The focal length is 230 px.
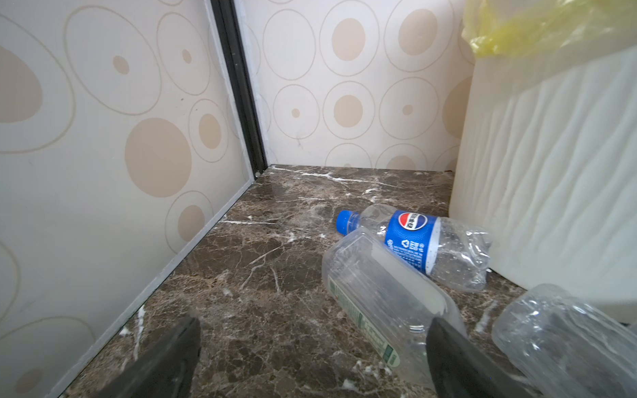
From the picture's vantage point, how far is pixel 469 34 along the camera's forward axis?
20.5 cm

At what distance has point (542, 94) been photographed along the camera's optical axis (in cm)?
16.5

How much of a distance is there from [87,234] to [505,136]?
42.2cm

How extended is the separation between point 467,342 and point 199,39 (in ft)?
1.601

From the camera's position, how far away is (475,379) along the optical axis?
0.068 metres

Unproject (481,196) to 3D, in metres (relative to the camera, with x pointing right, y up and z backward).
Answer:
(0.167, 0.003, -0.238)

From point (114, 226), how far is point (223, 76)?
1.022ft

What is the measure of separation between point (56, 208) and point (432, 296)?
0.350m

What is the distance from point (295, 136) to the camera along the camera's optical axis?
0.512 meters

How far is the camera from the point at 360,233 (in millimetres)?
214

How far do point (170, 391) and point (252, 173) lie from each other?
1.636ft

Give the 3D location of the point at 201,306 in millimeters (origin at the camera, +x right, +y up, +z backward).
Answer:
(-125, -106, -238)

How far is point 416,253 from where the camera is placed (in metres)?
0.222

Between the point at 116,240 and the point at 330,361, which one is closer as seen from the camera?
the point at 330,361

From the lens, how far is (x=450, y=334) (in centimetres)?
8.1

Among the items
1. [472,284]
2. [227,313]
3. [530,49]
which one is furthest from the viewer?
[227,313]

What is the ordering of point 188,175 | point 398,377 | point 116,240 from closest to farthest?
1. point 398,377
2. point 116,240
3. point 188,175

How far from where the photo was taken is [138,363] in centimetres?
6.7

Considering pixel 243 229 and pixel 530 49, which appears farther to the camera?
pixel 243 229

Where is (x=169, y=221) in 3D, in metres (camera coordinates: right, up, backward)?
(-0.226, -0.031, -0.340)

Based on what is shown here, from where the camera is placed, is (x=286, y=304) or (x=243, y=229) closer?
(x=286, y=304)

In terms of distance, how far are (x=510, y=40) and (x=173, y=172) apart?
0.402m

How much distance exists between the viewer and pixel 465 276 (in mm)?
203
